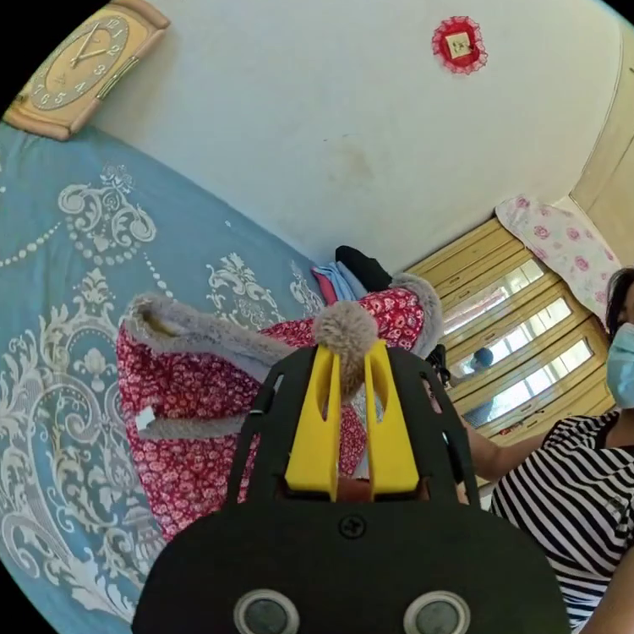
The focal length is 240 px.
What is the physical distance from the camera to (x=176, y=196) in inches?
22.48

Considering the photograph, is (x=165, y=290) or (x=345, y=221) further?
(x=345, y=221)

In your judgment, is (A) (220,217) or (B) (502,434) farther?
(B) (502,434)

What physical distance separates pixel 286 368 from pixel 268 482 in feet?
0.16

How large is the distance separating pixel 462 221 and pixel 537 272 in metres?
0.70

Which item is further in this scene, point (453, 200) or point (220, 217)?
point (453, 200)

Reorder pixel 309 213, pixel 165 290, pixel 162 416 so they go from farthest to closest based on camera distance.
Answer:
pixel 309 213 → pixel 165 290 → pixel 162 416

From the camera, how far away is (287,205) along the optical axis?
94.2 cm

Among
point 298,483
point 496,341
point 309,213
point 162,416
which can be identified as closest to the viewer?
point 298,483

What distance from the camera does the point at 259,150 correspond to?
69.5 cm

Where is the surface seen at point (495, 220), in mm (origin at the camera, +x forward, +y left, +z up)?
(1468, -1369, 826)

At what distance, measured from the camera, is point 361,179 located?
94.4 cm

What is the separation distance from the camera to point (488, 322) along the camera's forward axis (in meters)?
1.45

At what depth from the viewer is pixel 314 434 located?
7.2 centimetres

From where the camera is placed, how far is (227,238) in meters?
0.70

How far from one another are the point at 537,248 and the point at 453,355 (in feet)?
3.54

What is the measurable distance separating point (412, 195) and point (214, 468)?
4.495 ft

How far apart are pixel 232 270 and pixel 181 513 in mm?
568

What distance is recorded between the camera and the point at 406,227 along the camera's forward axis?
136.4 cm

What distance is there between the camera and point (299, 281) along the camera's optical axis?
100.4 centimetres

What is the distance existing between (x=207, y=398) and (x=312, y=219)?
935 millimetres

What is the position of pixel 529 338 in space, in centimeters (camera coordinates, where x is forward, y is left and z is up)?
(126.7, -152.5, -10.9)

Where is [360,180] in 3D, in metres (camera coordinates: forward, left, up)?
(0.950, -0.170, 0.603)
